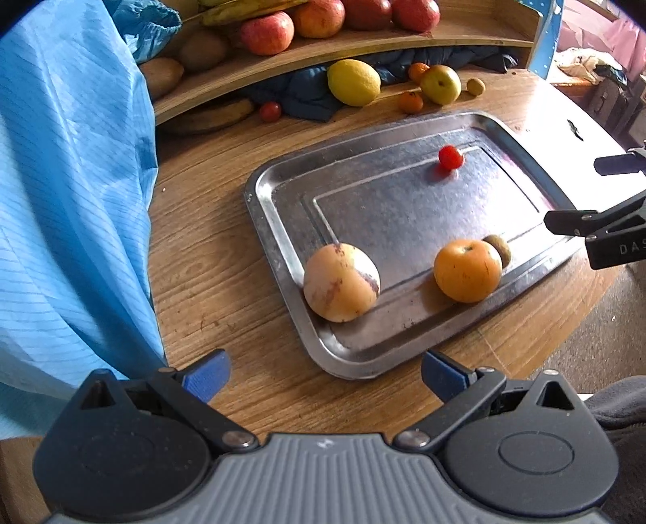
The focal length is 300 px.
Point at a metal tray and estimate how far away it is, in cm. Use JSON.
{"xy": [373, 190], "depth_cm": 25.2}
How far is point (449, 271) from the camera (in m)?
0.18
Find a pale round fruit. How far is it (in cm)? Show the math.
Pixel: (342, 284)
Edges: (318, 250), (361, 314)
Apparent span = √((361 - 318)² + (314 - 250)²) = 77 px
True span ≈ 4.8 cm
Distance from the camera = focal length × true span / apparent span = 300 × 4.8 / 77 = 18.7 cm
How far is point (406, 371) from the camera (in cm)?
18.6
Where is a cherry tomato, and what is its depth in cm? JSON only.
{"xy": [449, 157], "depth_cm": 25.0}
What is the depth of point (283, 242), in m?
0.23
